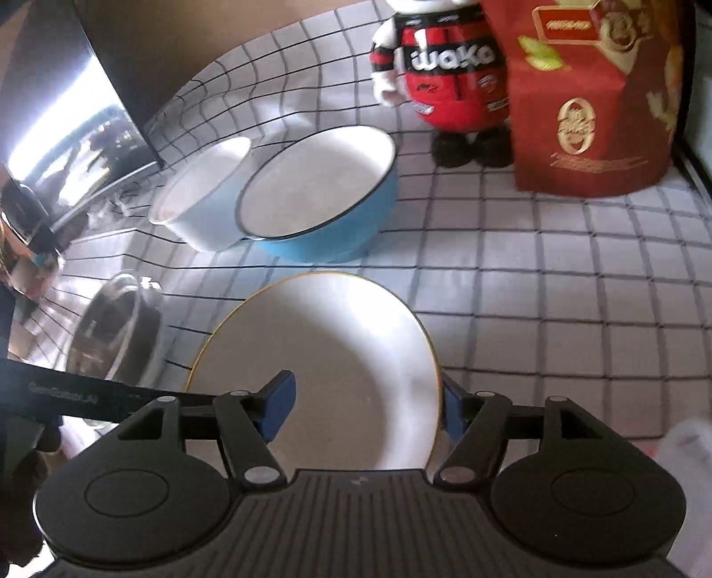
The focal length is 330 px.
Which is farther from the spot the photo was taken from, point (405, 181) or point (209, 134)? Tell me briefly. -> The more distant is point (209, 134).
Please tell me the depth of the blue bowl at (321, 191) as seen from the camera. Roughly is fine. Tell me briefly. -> It's about 28 cm away.
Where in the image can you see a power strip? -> I can't spot any power strip.
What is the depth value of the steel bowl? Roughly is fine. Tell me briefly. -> The camera is 33 cm from the steel bowl.
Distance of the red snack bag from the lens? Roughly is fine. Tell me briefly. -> Maybe 16 cm.
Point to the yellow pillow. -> I can't find the yellow pillow in this picture.
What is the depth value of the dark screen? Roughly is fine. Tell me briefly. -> It's 30 cm away.
